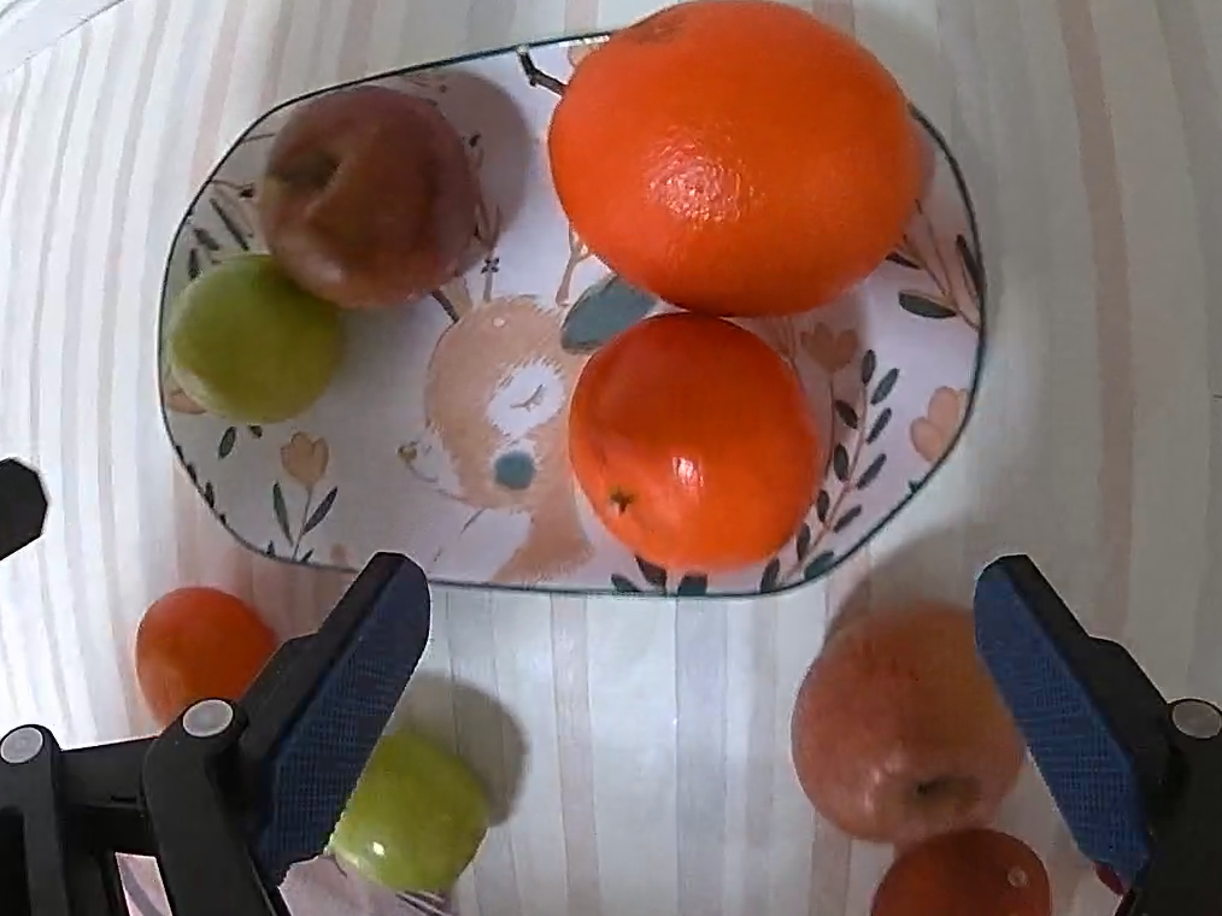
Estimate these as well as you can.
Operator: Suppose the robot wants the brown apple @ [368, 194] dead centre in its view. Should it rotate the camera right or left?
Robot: Left.
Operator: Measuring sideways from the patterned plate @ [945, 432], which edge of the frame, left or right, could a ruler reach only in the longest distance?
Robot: Left.
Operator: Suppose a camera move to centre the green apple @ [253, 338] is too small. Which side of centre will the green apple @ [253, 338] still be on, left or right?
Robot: Left.
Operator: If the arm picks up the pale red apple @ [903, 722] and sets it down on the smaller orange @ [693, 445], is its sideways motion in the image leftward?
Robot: Yes.
